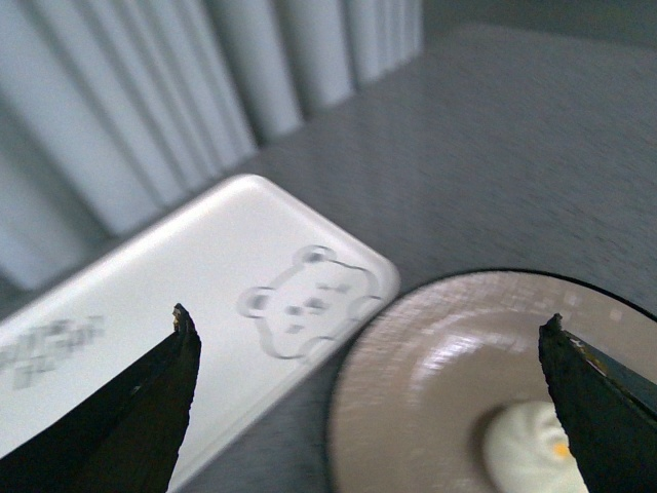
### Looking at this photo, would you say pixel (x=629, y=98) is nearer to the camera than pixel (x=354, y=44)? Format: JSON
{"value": true}

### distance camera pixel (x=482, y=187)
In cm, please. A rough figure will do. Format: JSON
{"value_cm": 43}

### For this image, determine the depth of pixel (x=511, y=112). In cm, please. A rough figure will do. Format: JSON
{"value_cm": 51}

